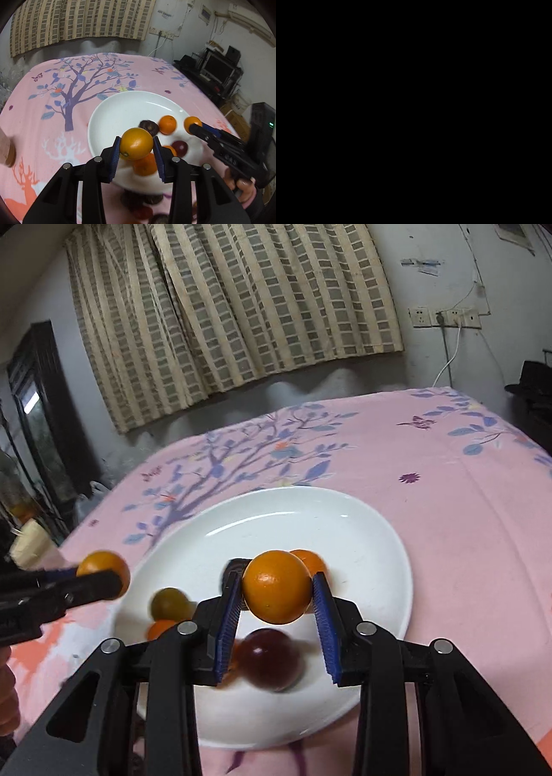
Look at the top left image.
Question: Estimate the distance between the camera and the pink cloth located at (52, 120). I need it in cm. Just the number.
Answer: 20.2

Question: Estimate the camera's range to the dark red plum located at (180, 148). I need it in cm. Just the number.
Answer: 18.4

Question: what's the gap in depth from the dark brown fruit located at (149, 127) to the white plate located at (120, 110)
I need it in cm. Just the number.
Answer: 4.0

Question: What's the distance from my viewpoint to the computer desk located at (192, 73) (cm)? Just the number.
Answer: 100.0

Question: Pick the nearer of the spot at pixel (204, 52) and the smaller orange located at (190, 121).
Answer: smaller orange located at (190, 121)

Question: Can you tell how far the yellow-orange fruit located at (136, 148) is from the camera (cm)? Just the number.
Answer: 11.1

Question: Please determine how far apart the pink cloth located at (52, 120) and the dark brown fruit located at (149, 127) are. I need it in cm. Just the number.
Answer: 23.9

